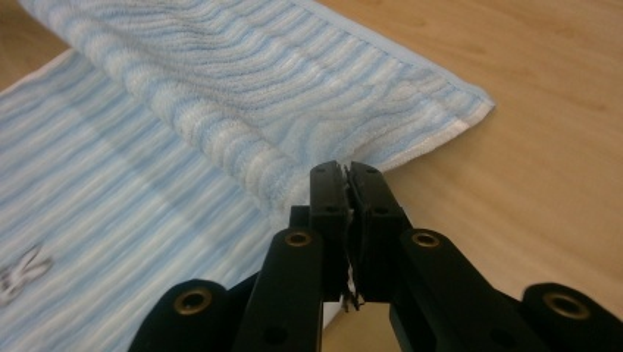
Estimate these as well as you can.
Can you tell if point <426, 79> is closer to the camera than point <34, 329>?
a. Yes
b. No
b. No
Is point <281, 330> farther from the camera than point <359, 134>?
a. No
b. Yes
a. No
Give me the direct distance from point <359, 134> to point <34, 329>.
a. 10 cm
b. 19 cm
b. 19 cm
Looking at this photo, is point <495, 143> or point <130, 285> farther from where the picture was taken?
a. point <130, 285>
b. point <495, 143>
b. point <495, 143>
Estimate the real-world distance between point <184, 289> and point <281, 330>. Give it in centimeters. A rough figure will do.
2 cm
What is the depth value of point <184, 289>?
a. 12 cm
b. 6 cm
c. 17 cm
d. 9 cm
b. 6 cm
